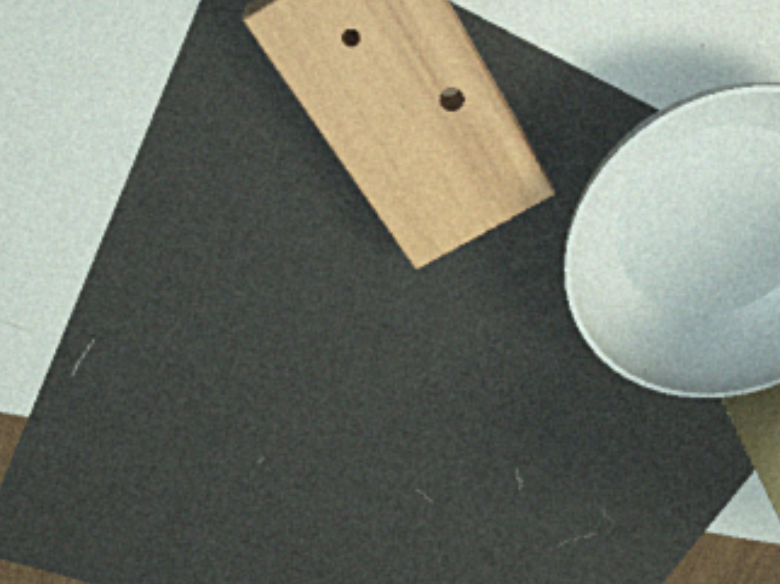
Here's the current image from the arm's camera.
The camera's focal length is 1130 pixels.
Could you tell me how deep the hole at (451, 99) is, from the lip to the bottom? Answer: 15 millimeters.
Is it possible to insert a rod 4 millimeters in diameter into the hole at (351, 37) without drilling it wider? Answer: Yes.
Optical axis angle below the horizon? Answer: 59 degrees.
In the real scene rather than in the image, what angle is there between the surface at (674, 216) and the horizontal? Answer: 0 degrees.
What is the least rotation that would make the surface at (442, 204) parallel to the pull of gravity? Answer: 90 degrees.
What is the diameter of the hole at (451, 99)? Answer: 9 millimeters.
